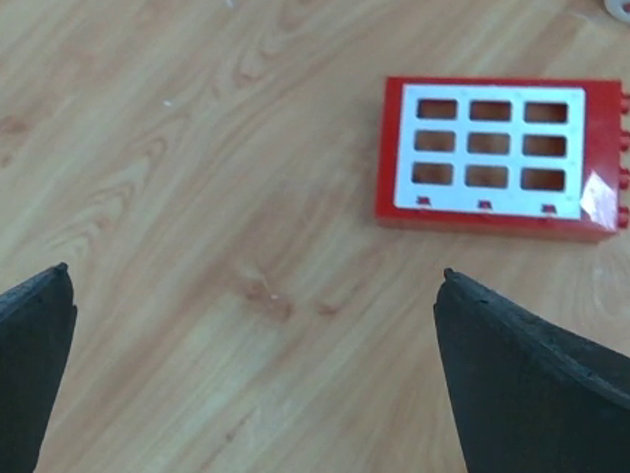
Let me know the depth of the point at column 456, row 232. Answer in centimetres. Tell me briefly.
29.8 centimeters or so.
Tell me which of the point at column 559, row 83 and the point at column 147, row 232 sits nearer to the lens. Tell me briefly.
Looks like the point at column 559, row 83.
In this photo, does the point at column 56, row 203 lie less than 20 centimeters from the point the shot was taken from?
No
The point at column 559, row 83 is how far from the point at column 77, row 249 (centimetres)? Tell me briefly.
Somewhere around 24.8 centimeters.
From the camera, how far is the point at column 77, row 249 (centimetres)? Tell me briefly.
Approximately 33.1 centimeters.
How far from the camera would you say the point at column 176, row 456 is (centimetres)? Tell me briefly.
About 30.7 centimeters from the camera.
